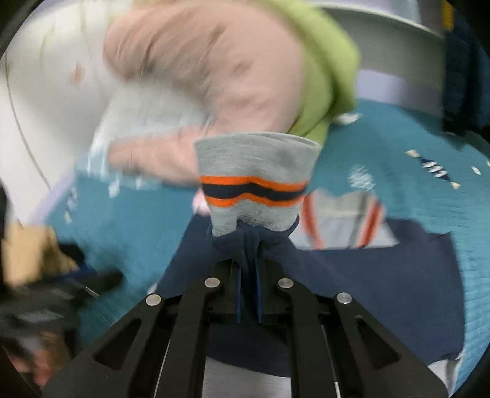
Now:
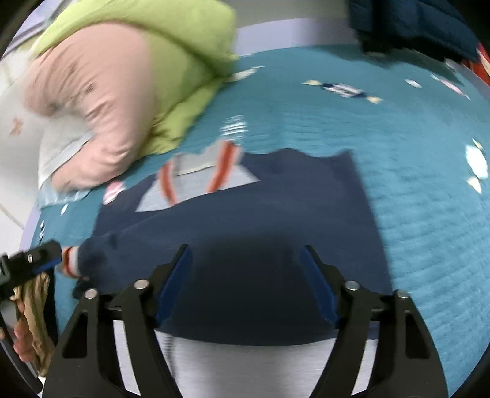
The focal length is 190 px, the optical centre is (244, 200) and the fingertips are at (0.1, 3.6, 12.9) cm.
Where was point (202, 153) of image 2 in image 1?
[339, 199]
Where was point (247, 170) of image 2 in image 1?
[390, 232]
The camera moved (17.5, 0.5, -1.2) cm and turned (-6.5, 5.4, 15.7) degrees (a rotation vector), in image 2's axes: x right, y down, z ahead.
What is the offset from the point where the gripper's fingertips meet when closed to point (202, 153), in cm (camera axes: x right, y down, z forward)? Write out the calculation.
Match in image 1: (339, 199)
Lens distortion: too large to triangulate
Estimated depth ~ 28.6 cm
Right of the camera ~ -6.5 cm
Down from the camera ~ -7.3 cm
From the fingertips = (right, down, depth) - fingertips = (-6.5, -7.3, 28.6) - (0.1, 3.6, 12.9) = (-6.6, -10.9, 15.7) cm
Between the fingers? no
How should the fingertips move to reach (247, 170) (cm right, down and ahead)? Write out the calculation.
Match in image 1: (390, 232)
Lens distortion: too large to triangulate
Estimated depth ~ 23.2 cm
Right of the camera = (x - centre x) * depth / focal length = (247 - 244) * 23.2 / 190 = 0.4 cm
Down from the camera = (y - centre y) * depth / focal length = (170 - 200) * 23.2 / 190 = -3.7 cm
From the fingertips = (right, down, depth) - fingertips = (0.4, -3.7, 23.2) - (0.1, 3.6, 12.9) = (0.3, -7.3, 10.3) cm
Between the fingers? no
